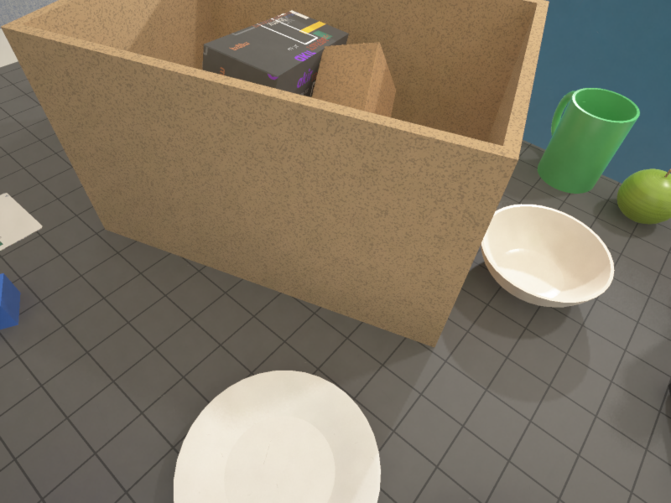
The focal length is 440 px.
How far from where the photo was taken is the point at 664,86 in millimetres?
744

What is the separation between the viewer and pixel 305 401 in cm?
36.6

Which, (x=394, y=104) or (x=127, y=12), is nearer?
(x=127, y=12)

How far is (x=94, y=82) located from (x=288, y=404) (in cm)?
29.5

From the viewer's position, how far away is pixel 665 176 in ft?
1.643

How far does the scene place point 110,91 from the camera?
1.094 feet

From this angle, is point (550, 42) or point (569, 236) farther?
point (550, 42)

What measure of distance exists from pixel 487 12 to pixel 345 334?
34.0cm

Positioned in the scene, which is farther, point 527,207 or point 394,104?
point 394,104

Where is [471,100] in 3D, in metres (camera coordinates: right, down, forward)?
(0.153, -0.169, 0.492)

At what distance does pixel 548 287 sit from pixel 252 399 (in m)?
0.321

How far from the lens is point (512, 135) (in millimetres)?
264

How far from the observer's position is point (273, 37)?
1.241 feet

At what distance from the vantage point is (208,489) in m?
0.322

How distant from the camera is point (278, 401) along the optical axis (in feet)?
1.202

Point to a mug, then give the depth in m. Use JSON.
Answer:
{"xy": [585, 137], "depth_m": 0.514}

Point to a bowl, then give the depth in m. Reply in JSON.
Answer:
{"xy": [546, 256], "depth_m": 0.490}

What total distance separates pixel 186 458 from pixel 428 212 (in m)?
0.252

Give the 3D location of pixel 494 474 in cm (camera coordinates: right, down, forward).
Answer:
(12.5, 17.6, 34.5)
